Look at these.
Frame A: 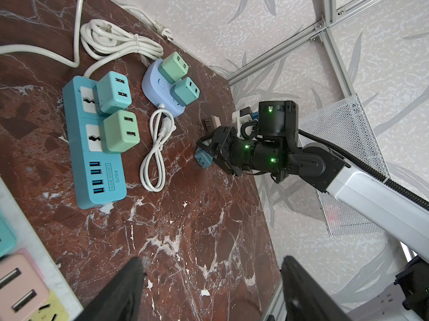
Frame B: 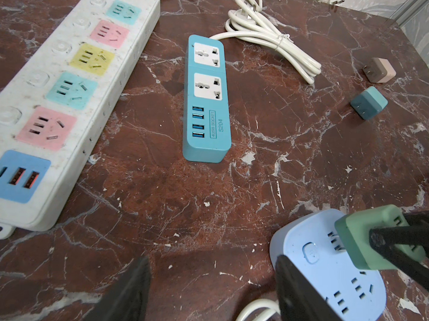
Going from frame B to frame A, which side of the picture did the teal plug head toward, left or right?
left

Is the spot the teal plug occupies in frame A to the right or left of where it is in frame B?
left

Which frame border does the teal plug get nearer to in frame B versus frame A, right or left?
right

